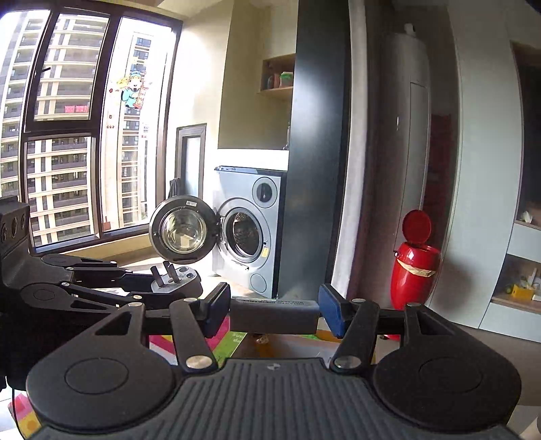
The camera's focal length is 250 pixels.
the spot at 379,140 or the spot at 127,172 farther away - the spot at 127,172
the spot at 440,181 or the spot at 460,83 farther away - the spot at 440,181
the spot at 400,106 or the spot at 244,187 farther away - the spot at 244,187
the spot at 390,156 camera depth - 1.27m
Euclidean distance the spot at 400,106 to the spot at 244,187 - 1.08m
